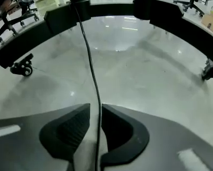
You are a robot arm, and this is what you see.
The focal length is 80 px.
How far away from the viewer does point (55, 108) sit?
151 millimeters
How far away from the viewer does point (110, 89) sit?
170 millimeters
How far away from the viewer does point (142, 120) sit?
75 millimeters
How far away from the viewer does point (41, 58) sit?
220 millimeters
